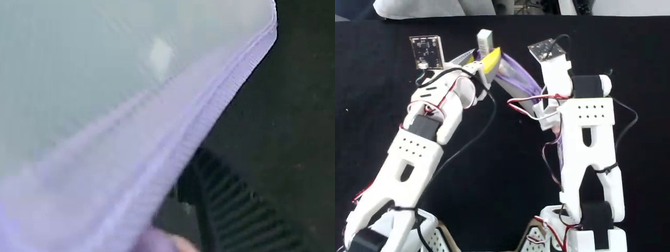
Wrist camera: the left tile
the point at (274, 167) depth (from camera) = 25 centimeters.
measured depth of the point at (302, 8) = 22 centimeters.
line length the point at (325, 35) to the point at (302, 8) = 2 centimeters.
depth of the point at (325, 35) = 22 centimeters.
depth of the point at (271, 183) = 26 centimeters.
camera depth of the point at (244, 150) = 25 centimeters.
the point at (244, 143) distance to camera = 25 centimeters.
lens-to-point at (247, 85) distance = 24 centimeters.
